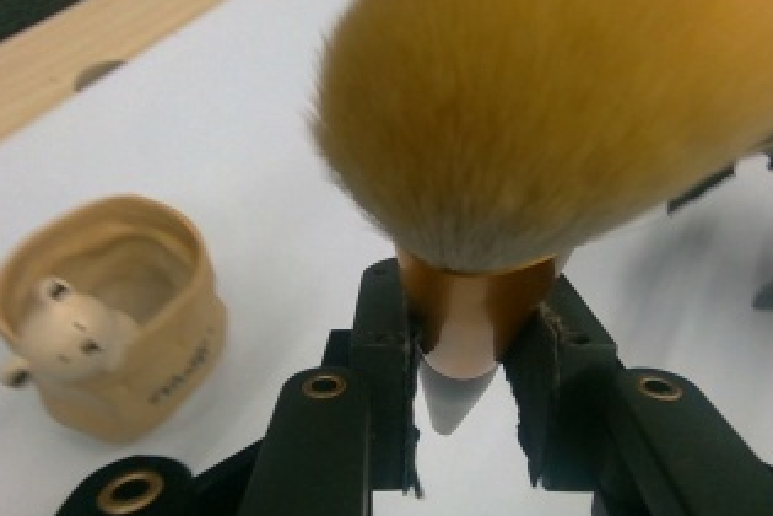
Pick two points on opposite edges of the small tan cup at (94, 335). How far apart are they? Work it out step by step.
Physical size ≈ 9.3 cm
Endpoints: (47, 403), (179, 214)
Size in pixels = sqrt((179 - 47)^2 + (403 - 214)^2) = 231 px
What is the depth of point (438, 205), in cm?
6.1
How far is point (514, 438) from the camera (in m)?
0.277
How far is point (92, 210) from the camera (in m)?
0.217
